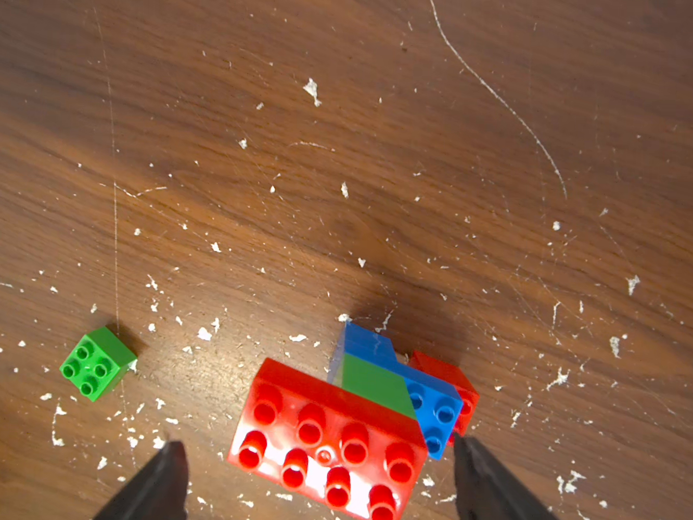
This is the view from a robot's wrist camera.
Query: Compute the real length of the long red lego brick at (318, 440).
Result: about 5.9 centimeters
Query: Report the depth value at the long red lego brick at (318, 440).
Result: about 11.5 centimeters
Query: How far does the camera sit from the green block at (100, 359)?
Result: about 22.9 centimeters
